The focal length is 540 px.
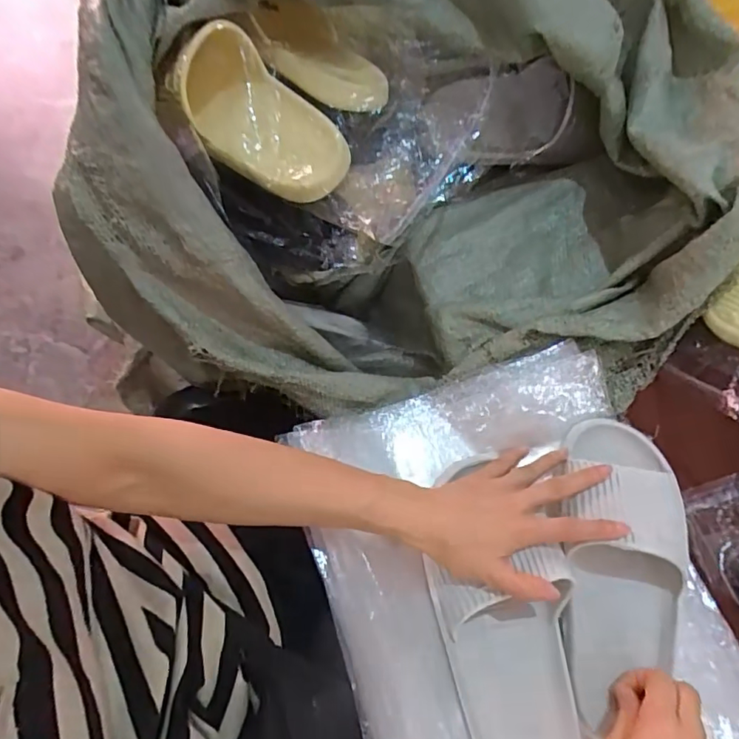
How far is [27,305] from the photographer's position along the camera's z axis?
4.454 ft

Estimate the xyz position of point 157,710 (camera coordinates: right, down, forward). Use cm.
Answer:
(-12.1, 19.5, 30.5)

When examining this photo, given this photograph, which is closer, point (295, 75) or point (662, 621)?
point (662, 621)

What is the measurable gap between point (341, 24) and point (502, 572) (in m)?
0.528

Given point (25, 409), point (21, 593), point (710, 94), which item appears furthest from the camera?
point (710, 94)

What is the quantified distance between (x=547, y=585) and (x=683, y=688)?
0.123m

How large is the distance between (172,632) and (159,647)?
1.3 centimetres

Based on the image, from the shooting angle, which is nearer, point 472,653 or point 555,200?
point 472,653

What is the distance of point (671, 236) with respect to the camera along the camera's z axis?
1.680 feet

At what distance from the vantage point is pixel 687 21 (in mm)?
556

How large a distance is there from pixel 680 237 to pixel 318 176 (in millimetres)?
342

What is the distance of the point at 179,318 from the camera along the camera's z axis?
0.523 m

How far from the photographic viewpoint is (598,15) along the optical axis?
51.3cm

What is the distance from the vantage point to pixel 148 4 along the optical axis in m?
0.522

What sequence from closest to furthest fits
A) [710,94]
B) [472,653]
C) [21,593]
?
[21,593], [472,653], [710,94]

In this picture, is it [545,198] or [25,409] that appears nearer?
[25,409]

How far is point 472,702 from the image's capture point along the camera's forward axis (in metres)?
0.422

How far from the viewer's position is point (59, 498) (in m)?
0.314

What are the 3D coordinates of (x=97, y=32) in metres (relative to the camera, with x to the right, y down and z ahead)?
(-0.227, -0.282, 0.464)

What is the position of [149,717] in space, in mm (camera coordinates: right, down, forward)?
(-124, 197, 302)

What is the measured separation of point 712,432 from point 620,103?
343 mm

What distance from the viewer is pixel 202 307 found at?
529 mm

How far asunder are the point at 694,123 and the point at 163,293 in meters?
0.559
